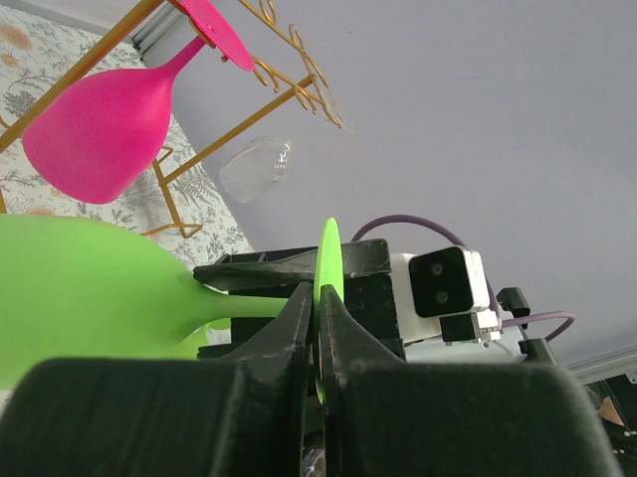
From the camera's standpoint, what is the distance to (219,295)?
0.578ft

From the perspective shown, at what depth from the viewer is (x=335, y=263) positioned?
16.0 cm

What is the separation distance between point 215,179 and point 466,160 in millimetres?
500

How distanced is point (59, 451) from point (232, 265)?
14.2 cm

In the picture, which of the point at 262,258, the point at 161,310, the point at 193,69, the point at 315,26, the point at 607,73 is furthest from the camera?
the point at 193,69

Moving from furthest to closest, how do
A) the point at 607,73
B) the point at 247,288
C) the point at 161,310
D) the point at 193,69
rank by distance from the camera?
the point at 193,69 > the point at 607,73 > the point at 247,288 > the point at 161,310

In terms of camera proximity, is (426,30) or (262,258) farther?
(426,30)

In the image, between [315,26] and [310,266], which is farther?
[315,26]

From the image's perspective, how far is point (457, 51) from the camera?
67.0cm

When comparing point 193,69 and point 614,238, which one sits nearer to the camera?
point 614,238

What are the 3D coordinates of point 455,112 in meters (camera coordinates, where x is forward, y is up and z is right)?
(0.695, 0.237, 0.242)

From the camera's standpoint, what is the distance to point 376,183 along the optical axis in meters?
0.768

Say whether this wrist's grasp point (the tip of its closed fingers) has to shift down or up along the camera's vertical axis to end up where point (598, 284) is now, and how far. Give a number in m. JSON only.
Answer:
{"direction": "down", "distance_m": 0.055}

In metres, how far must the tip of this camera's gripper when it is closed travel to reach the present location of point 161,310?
0.066

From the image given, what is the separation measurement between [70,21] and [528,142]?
825mm

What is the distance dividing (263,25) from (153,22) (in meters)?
0.246

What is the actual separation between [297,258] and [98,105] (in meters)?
0.197

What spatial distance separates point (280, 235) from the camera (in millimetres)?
857

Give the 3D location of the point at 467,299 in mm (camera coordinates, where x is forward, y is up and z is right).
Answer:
(233, -34, 88)

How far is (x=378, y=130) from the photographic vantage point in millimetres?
742

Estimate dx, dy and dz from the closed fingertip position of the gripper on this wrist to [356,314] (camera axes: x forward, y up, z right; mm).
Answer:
(88, -25, 26)

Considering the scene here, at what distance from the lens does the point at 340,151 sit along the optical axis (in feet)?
2.544

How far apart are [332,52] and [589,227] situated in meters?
0.566

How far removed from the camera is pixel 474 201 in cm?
72.1

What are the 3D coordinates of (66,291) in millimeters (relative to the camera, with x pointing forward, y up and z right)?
(148, -19, -99)

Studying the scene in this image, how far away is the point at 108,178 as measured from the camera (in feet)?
0.978

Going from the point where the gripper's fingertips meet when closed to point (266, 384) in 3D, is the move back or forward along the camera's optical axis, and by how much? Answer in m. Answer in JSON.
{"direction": "back", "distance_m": 0.107}
